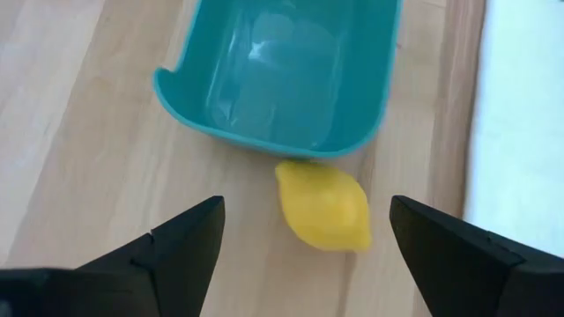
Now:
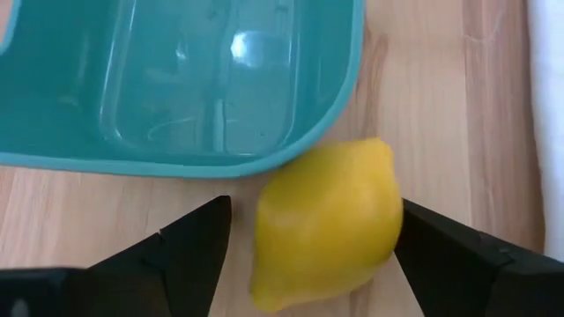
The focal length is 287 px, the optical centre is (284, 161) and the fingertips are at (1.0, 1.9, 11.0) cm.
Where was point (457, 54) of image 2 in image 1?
[431, 108]
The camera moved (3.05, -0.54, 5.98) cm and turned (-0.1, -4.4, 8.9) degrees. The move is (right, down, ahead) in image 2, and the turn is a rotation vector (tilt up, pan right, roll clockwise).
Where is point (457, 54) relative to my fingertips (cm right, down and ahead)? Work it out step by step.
In image 1: (431, 108)
Lens distortion: small
Corrected for the turn = (431, 108) rotated by (0.1, 4.4, -8.9) degrees = (449, 80)
Parallax in y = 80 - 54 = 26 px
Pixels from centre = 80 - 161 = -81 px
Depth = (focal length × move down - pixels from centre × move ahead) / parallax = (287 × (-0.54) - (-81) × 5.98) / 26 = (-154.98 - (-484.38)) / 26 = 329.4 / 26 = 12.7 cm
Right of the camera ≈ 7.8 cm
Down from the camera ≈ -4.8 cm
From the fingertips = (right, down, depth) - fingertips = (7.8, -4.8, 12.7) - (1.0, 1.9, 11.0) = (6.8, -6.7, 1.7) cm
Between the fingers? no
